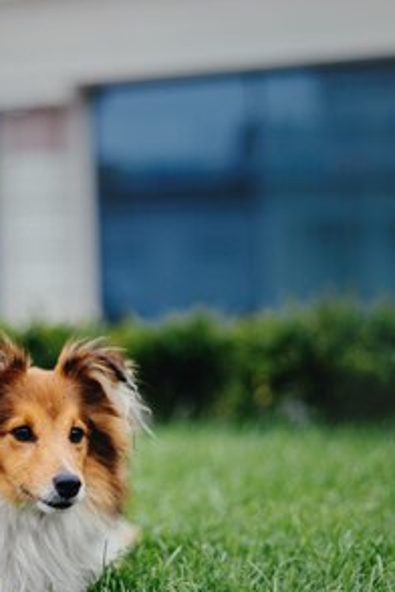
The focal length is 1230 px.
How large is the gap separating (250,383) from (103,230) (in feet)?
8.70

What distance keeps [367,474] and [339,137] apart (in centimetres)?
378

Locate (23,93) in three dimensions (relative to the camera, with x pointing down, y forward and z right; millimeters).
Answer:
(-1470, 9032, -1271)

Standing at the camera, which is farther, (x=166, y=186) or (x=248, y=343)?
(x=166, y=186)

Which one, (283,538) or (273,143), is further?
(273,143)

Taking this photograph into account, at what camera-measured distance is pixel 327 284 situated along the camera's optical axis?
27.7ft

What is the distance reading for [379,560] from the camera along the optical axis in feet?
10.3

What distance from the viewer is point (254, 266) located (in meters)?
8.83

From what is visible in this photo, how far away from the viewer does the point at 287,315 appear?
7.13 m

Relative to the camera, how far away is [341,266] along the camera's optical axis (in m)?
8.27

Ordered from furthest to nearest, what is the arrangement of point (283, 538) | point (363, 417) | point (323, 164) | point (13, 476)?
point (323, 164) → point (363, 417) → point (283, 538) → point (13, 476)

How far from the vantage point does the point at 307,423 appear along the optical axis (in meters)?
6.86

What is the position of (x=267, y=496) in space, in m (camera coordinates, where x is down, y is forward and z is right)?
(0.72, 4.37, 0.25)

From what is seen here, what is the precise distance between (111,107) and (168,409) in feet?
9.61

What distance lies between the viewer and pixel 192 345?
7123mm

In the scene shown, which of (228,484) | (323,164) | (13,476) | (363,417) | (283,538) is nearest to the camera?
(13,476)

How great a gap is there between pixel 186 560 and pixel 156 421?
3861 millimetres

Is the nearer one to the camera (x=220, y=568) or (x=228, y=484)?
(x=220, y=568)

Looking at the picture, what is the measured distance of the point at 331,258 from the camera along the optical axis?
836 cm

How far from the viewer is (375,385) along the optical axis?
680cm

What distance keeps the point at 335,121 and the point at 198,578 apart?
5.55 meters

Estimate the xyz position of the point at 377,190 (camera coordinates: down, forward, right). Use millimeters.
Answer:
(-664, 7983, 1139)

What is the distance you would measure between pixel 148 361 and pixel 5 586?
433 centimetres
